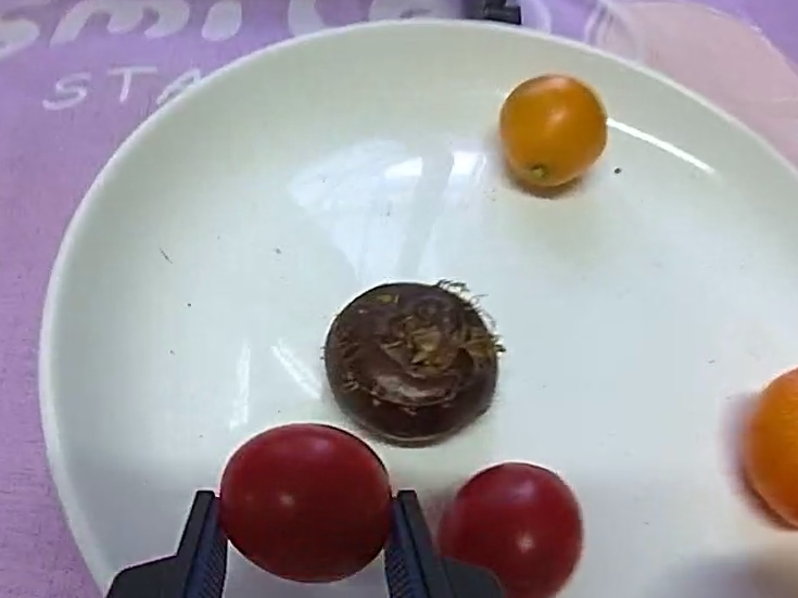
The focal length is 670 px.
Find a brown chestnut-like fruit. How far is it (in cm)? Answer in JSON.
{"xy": [409, 377], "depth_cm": 14.8}
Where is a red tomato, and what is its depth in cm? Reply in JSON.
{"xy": [306, 501], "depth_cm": 10.9}
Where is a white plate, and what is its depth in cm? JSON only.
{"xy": [138, 243], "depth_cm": 17.9}
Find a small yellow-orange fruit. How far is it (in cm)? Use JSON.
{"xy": [551, 131], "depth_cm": 19.5}
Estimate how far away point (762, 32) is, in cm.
27.8
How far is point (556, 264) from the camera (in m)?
0.199
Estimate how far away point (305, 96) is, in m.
0.214
